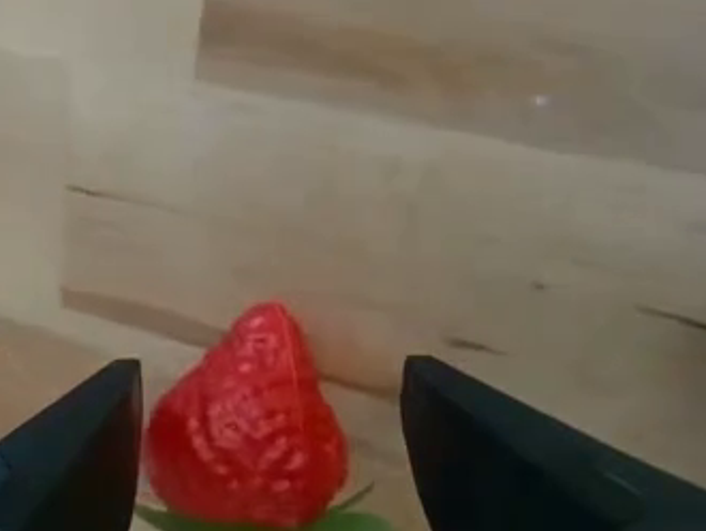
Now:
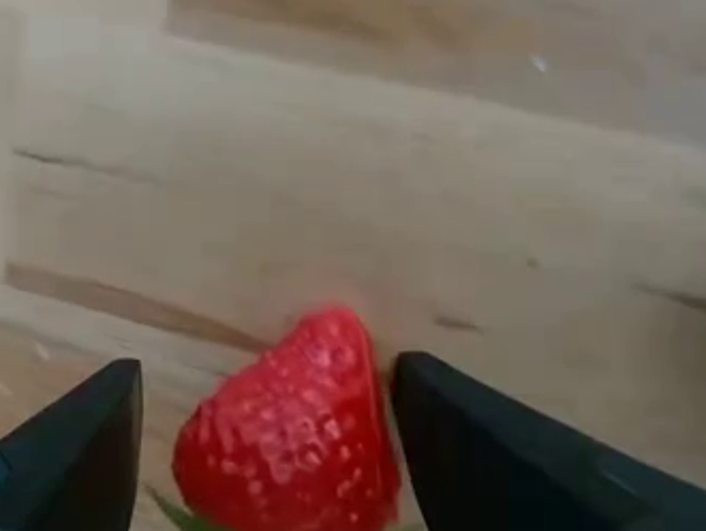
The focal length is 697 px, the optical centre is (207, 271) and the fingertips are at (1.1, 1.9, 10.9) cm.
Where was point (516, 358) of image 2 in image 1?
[528, 376]
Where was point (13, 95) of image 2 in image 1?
[65, 137]
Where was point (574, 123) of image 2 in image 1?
[576, 156]
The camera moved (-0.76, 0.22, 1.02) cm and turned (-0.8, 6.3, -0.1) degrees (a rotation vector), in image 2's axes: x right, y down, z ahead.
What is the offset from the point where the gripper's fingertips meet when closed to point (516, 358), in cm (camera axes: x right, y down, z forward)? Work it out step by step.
Same point in image 1: (528, 376)
Lens distortion: small
Without the rotation = (528, 376) rotated by (0.8, -6.3, 0.1) degrees = (439, 362)
Disparity in x = 439 - 516 = -77 px
Pixels from centre = 439 - 207 = 232 px
Depth = (focal length * move right - pixels from centre * move ahead) / disparity = (697 * (-0.76) - 232 * 1.02) / (-77) = (-529.72 - 236.64) / (-77) = -766.36 / (-77) = 10.0 cm
Right of the camera = (x - centre x) * depth / focal length = (516 - 207) * 10.0 / 697 = 4.4 cm
Down from the camera = (y - centre y) * depth / focal length = (358 - 271) * 10.0 / 697 = 1.2 cm
Offset = (right, down, depth) - fingertips = (4.4, 1.2, 10.0) - (1.1, 1.9, 10.9) = (3.3, -0.7, -0.9) cm
Between the fingers? maybe
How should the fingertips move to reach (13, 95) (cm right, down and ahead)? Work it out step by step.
Same point in image 1: (65, 137)
Lens distortion: small
Without the rotation = (65, 137) rotated by (0.8, -6.3, 0.1) degrees = (-17, 122)
Disparity in x = -17 - 13 = -30 px
Pixels from centre = -17 - 207 = -224 px
Depth = (focal length * move right - pixels from centre * move ahead) / disparity = (697 * (-0.76) - (-224) * 1.02) / (-30) = (-529.72 - (-228.48)) / (-30) = -301.24 / (-30) = 10.0 cm
Right of the camera = (x - centre x) * depth / focal length = (13 - 207) * 10.0 / 697 = -2.8 cm
Down from the camera = (y - centre y) * depth / focal length = (95 - 271) * 10.0 / 697 = -2.5 cm
Offset = (right, down, depth) - fingertips = (-2.8, -2.5, 10.0) - (1.1, 1.9, 10.9) = (-3.9, -4.4, -0.9) cm
Between the fingers? no
